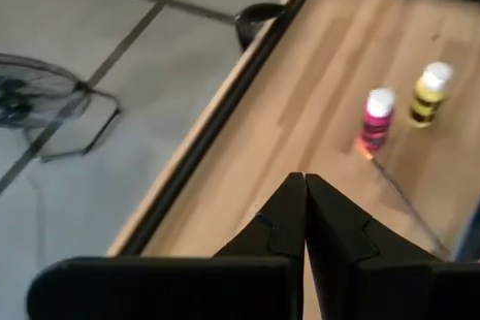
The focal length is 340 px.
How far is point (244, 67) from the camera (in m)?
0.528
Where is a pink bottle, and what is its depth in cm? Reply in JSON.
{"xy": [377, 119], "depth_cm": 37.9}
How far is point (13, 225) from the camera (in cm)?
144.7
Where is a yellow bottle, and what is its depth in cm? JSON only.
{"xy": [426, 94], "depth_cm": 38.7}
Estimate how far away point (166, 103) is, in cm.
164.7
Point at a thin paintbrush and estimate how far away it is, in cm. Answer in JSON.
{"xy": [406, 201], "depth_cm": 40.1}
